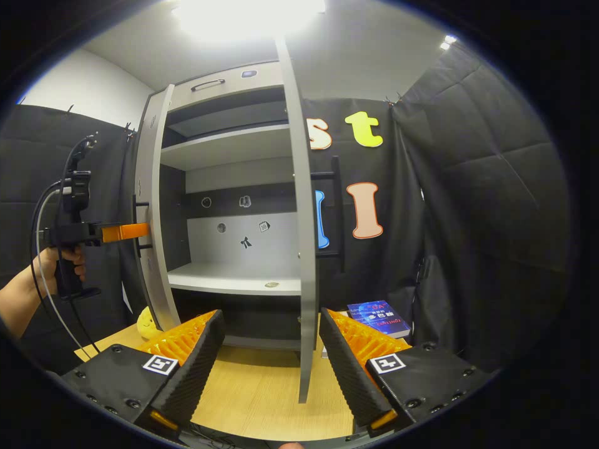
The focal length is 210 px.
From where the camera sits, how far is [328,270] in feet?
3.341

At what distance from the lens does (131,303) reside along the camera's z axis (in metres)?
0.969

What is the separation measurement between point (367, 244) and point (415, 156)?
0.599 metres

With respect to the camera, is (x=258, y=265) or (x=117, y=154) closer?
(x=258, y=265)

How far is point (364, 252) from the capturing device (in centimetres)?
102.2

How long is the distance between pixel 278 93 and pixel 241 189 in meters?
0.445

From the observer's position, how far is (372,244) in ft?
3.346

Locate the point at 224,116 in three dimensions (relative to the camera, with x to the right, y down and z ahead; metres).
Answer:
(-0.256, -0.447, 0.593)

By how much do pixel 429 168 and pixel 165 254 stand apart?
1216 millimetres

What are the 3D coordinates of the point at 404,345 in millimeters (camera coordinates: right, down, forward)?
(62, 75, 82)

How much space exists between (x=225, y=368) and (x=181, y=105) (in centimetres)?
100.2

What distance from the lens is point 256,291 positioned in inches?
19.62

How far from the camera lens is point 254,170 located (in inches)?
30.17

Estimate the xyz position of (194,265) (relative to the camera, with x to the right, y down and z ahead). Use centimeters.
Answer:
(-43.0, 19.2, 73.2)

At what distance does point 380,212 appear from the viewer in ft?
3.324

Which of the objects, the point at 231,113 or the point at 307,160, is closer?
the point at 307,160

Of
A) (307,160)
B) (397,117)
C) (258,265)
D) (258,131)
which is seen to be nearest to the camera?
(307,160)

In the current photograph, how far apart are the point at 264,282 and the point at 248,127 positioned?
664 mm

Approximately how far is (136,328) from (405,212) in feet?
5.128

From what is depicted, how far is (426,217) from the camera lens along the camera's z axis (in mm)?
907

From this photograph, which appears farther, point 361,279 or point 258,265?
point 361,279

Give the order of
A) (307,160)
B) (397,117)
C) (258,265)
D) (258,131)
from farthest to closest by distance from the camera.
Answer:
(397,117)
(258,265)
(258,131)
(307,160)

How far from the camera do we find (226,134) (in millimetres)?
462
